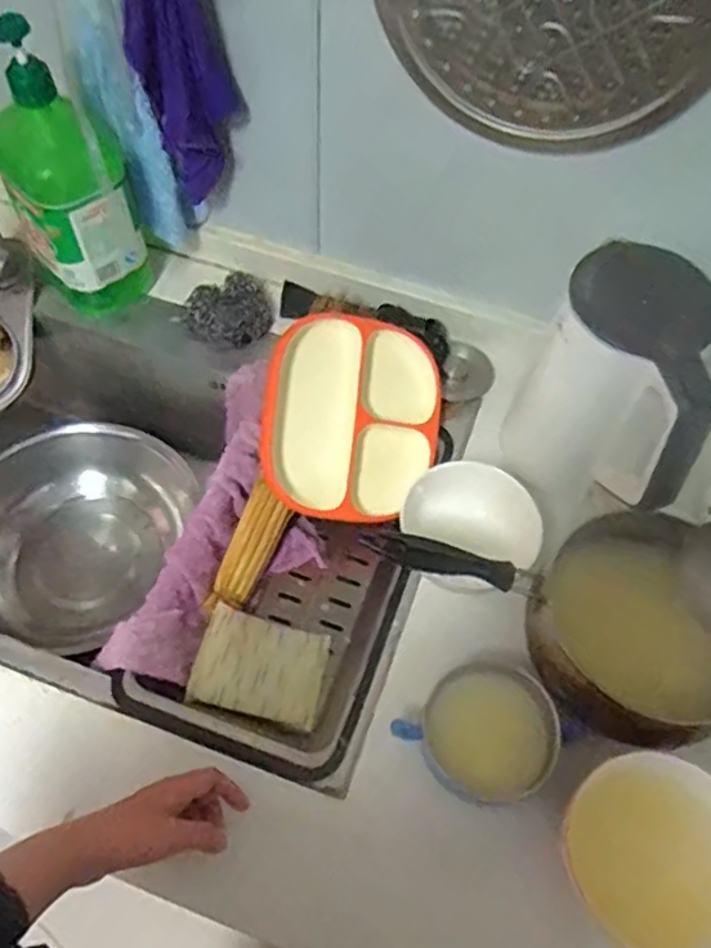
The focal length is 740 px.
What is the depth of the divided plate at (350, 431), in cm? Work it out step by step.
Edges: (350, 314), (350, 522)
Physical span ≈ 20.8 cm
Span in pixels = 522 - 314 = 208 px
Distance = focal length * physical span / span in pixels = 740 * 20.8 / 208 = 74.0 cm
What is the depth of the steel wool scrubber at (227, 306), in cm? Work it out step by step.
Edges: (181, 313), (274, 313)
Physical span ≈ 10.5 cm
Span in pixels = 274 - 181 = 93 px
Distance = focal length * physical span / span in pixels = 740 * 10.5 / 93 = 83.5 cm
